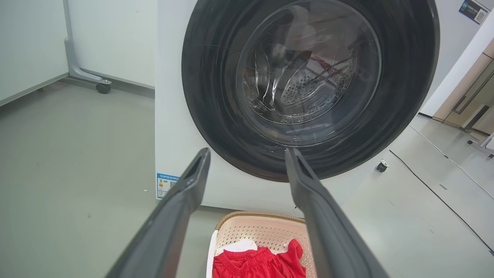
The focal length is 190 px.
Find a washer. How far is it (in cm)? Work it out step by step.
Location: (301, 74)
Opposite edges: (155, 107), (419, 107)
Size in pixels = 419 - 155 = 264 px
Actual size ≈ 57.4 cm
Distance from the camera = focal length * actual size / size in pixels = 190 * 57.4 / 264 = 41.3 cm
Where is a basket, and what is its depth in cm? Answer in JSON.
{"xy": [270, 229], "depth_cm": 50.8}
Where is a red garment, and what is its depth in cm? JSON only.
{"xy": [252, 263], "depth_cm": 45.6}
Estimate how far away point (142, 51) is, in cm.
102.2
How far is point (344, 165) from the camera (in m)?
0.475
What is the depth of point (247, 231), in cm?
50.4
